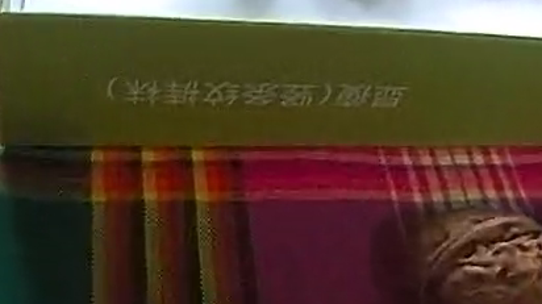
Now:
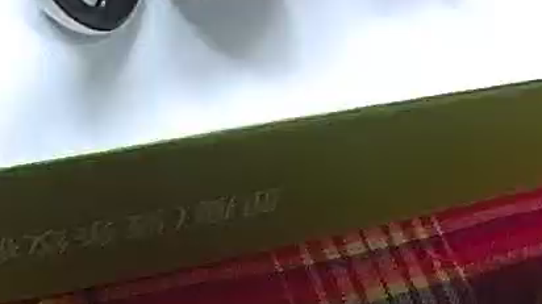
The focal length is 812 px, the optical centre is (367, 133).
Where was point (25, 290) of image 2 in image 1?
[184, 136]
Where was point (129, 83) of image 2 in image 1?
[279, 6]
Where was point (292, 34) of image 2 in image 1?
out of view
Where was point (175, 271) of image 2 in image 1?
[303, 148]
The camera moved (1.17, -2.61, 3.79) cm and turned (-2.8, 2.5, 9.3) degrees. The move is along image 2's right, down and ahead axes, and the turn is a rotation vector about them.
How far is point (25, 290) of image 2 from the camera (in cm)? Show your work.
In image 1: (184, 136)
Lens distortion: too large to triangulate
Estimated depth ~ 12.2 cm
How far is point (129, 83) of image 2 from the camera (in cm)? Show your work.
In image 1: (279, 6)
Lens distortion: too large to triangulate
Estimated depth ~ 16.0 cm
